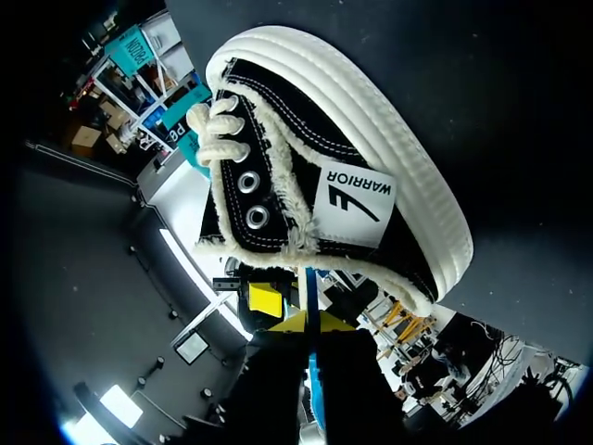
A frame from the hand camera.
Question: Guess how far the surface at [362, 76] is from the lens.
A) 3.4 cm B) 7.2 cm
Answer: B

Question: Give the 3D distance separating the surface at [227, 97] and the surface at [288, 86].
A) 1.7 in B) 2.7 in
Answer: A

